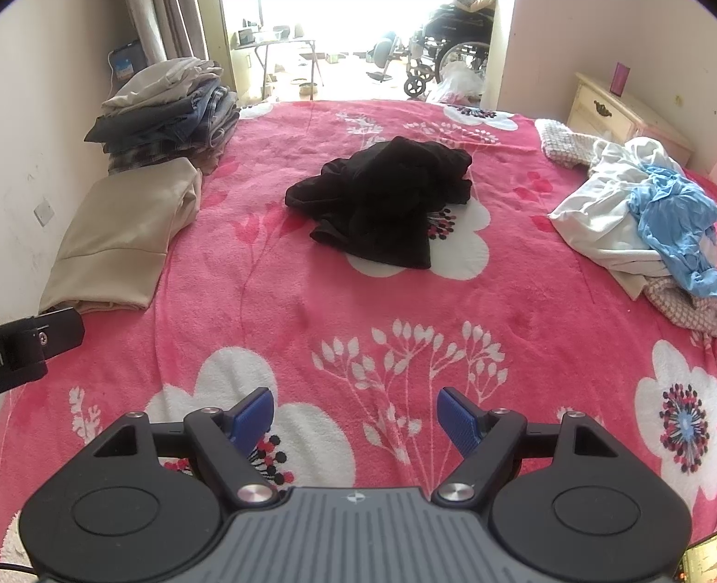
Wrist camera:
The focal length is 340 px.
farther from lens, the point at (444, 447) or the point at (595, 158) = The point at (595, 158)
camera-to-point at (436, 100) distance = 152.8cm
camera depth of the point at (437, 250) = 44.6cm
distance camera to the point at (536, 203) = 52.8cm
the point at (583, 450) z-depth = 7.1cm
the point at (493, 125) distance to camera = 68.8cm
